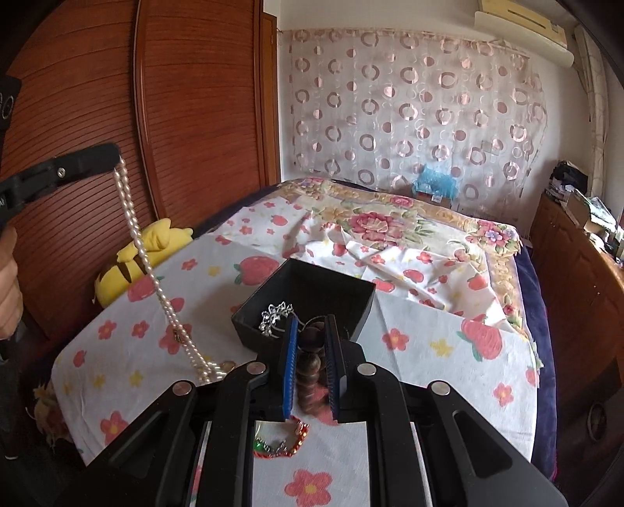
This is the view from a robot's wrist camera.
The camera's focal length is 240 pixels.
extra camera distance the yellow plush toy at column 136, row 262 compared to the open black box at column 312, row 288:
0.236m
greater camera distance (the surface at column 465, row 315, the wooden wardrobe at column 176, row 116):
The wooden wardrobe at column 176, row 116
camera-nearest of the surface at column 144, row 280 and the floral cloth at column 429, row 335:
The floral cloth at column 429, row 335
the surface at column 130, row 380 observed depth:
0.224m
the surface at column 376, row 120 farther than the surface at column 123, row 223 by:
0.969m
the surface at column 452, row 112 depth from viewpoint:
1.347m
